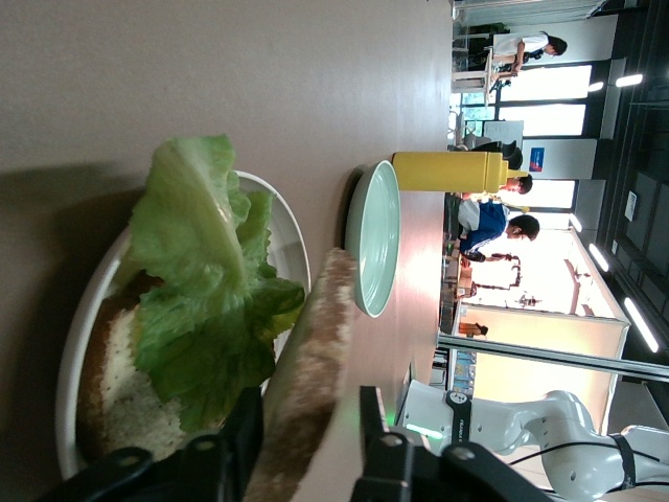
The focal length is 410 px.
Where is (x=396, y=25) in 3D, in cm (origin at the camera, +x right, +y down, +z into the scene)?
(9.1, -35.6, 62.2)

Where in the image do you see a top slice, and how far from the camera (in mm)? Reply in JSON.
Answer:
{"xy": [315, 357], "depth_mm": 156}

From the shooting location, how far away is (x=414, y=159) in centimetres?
64.9

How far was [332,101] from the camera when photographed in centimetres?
40.3

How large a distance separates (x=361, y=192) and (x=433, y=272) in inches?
35.17

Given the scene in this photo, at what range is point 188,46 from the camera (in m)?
0.213

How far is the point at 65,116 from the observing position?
15.4 centimetres

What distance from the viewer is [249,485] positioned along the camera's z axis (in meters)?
0.126

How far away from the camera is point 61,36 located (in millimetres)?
151

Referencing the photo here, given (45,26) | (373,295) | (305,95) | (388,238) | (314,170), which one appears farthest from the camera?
(388,238)

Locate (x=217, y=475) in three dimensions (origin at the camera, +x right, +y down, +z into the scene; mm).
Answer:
(-29, 54, 99)

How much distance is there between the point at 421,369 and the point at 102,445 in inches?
44.81

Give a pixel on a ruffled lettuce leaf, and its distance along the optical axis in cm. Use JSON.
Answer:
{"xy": [200, 303], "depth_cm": 18.7}

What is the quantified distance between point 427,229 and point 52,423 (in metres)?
1.006

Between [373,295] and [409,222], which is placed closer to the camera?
[373,295]

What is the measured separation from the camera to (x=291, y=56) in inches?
12.50

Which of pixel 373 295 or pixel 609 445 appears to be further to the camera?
pixel 609 445

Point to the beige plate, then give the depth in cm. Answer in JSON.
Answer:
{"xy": [294, 235], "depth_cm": 29.1}

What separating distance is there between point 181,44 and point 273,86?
9.5 centimetres

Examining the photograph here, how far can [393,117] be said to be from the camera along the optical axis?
64.3 cm
